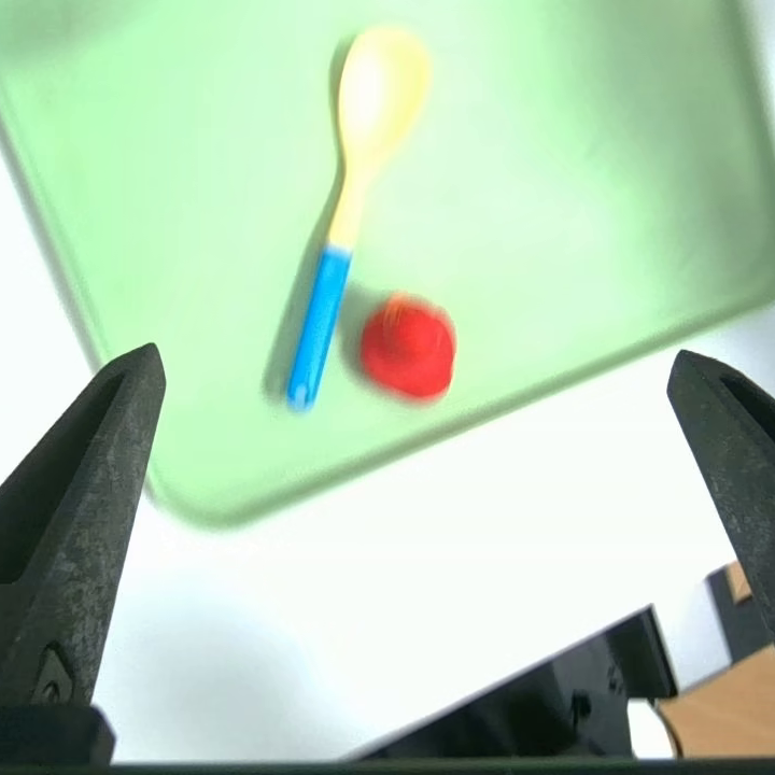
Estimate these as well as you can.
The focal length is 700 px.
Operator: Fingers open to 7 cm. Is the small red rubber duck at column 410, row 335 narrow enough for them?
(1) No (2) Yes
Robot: (2) Yes
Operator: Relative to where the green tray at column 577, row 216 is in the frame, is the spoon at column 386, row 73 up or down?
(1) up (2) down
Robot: (1) up
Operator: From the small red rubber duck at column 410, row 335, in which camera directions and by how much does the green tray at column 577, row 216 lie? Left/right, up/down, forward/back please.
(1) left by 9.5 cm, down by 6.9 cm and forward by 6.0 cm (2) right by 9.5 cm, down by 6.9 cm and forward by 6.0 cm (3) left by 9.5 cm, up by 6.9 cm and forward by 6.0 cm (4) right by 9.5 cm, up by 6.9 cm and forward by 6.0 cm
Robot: (4) right by 9.5 cm, up by 6.9 cm and forward by 6.0 cm
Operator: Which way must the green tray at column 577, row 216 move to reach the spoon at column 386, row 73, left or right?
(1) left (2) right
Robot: (1) left
